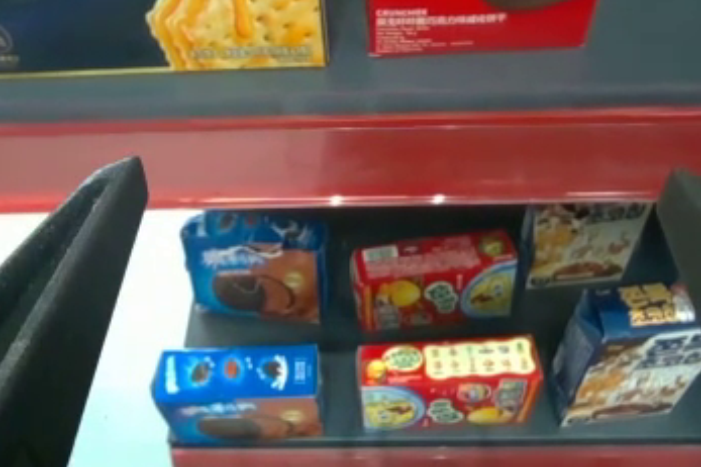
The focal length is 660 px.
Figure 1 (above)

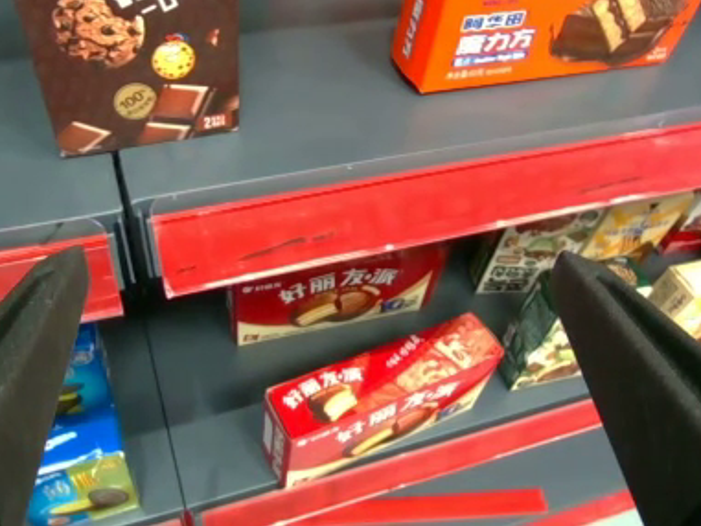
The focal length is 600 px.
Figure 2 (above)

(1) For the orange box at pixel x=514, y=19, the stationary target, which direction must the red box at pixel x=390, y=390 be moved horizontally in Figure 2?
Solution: right
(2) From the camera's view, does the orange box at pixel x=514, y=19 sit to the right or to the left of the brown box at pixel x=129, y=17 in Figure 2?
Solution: right
